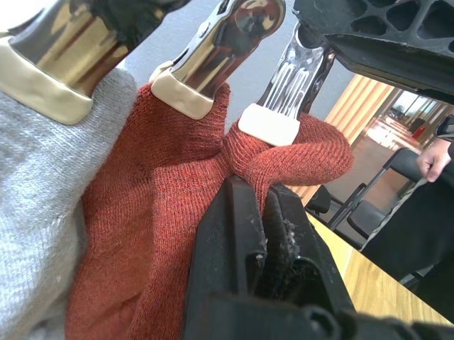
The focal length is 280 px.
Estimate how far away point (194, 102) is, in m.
0.098
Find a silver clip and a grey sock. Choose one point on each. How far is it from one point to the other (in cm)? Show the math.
Silver clip: at (230, 35), depth ≈ 9.0 cm
Grey sock: at (51, 159), depth ≈ 7.2 cm
Difference across the image ≈ 6.2 cm
Depth difference = 9.0 - 7.2 = 1.8 cm
Straight-line distance = √(difference across the image² + depth difference²) = √(6.2² + 1.8²) = 6.5 cm
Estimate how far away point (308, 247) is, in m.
0.066
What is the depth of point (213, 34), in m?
0.087
